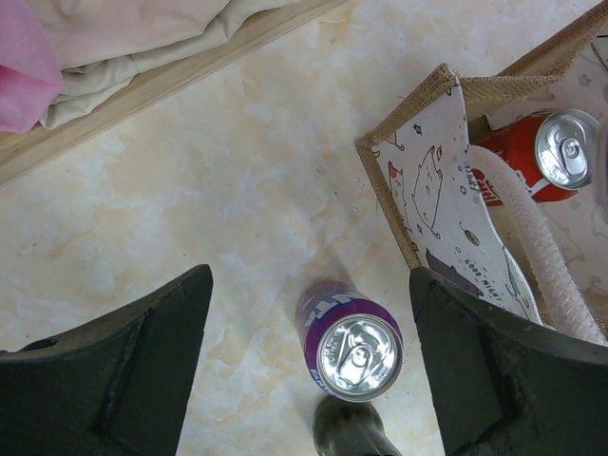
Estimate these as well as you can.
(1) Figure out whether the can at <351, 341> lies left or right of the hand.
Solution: right
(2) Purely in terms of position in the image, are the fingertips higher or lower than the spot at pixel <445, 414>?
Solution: higher
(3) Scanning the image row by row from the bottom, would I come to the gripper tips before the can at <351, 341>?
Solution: no
